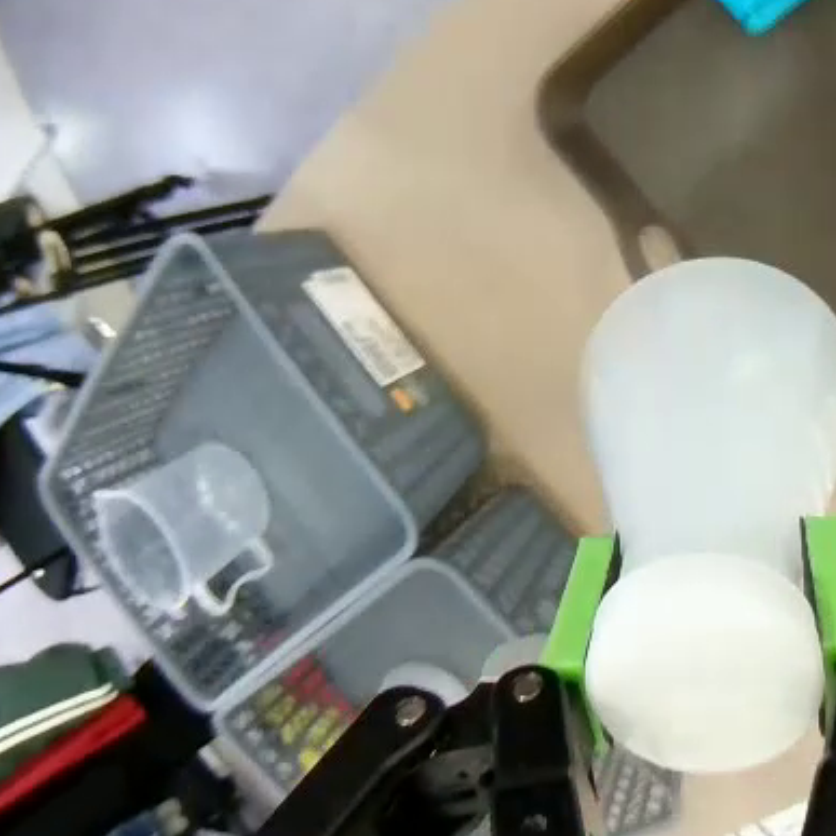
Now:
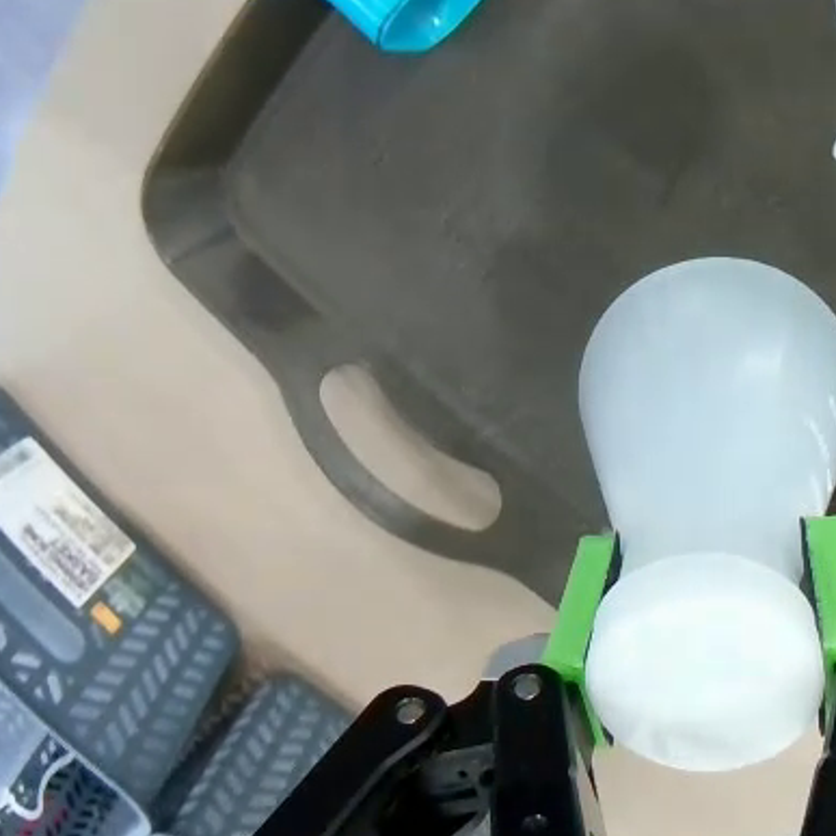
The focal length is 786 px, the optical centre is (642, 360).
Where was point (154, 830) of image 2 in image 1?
[416, 554]
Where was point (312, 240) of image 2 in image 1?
[645, 142]
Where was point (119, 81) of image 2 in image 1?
[511, 17]
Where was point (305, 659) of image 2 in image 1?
[539, 476]
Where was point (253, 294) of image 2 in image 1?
[599, 169]
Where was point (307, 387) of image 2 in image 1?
[631, 234]
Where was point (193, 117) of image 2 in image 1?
[589, 45]
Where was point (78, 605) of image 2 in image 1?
[381, 385]
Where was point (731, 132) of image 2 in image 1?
out of view
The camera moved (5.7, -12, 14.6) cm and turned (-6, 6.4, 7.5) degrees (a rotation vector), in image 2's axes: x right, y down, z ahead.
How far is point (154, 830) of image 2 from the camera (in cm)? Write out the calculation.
Same point in image 1: (416, 554)
Lens distortion: too large to triangulate
Depth by eye ≈ 24.6 cm
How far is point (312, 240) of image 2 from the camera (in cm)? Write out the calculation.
Same point in image 1: (645, 142)
Lens distortion: too large to triangulate
Depth by eye ≈ 27.2 cm
